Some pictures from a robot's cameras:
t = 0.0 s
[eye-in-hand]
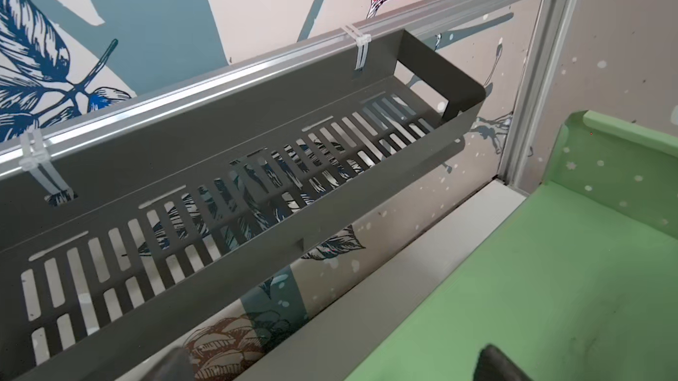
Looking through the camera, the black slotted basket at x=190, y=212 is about 272 mm away.
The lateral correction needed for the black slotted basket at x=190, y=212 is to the left.
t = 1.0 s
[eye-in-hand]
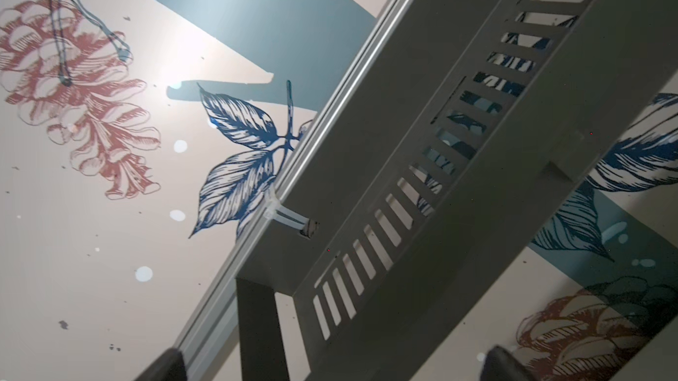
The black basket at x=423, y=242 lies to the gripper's right.
